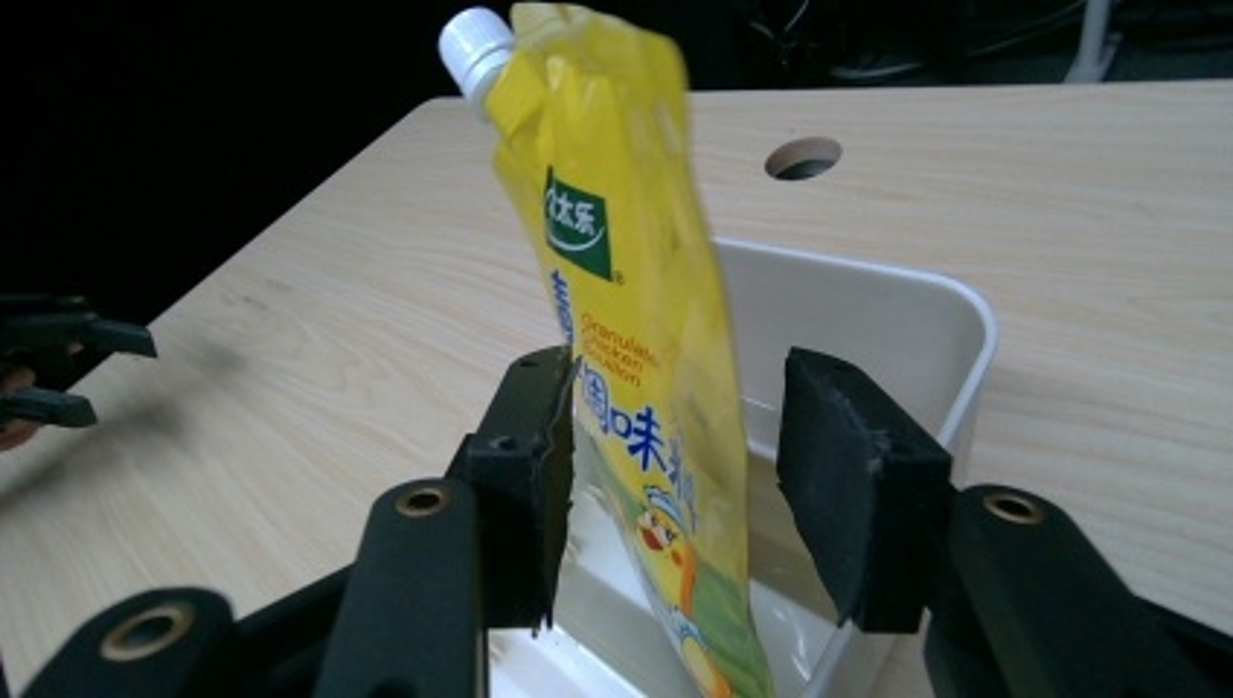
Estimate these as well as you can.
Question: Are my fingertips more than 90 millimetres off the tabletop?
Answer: Yes

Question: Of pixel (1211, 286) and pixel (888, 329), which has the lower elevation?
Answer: Pixel (1211, 286)

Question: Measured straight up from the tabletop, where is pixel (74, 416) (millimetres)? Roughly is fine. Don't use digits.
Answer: Sixty-nine millimetres

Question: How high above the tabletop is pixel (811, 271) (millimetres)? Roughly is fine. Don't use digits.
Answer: Eighty-six millimetres

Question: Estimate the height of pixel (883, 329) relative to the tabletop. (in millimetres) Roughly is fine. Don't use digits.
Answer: Sixty-eight millimetres

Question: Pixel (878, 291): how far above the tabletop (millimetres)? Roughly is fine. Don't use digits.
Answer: Eighty-four millimetres

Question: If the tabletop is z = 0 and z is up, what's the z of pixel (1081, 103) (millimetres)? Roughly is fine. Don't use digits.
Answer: Zero millimetres

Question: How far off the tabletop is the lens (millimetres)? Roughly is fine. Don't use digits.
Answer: Two hundred thirty-eight millimetres

